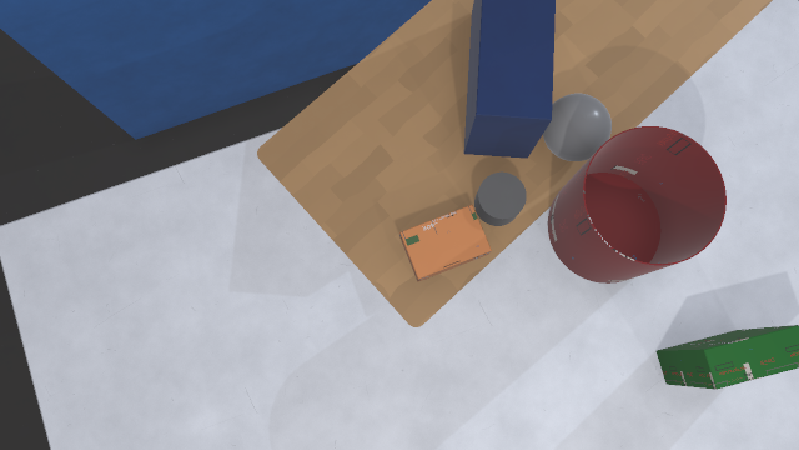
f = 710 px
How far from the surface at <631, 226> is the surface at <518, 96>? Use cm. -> 21.1 centimeters
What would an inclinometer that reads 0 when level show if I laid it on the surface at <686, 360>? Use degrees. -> 90 degrees
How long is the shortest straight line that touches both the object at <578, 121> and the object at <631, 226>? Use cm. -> 0.8 centimeters
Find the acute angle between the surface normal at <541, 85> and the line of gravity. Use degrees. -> 0 degrees
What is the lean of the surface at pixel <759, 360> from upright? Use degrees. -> 90 degrees
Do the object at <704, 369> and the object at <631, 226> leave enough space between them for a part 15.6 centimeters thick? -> no
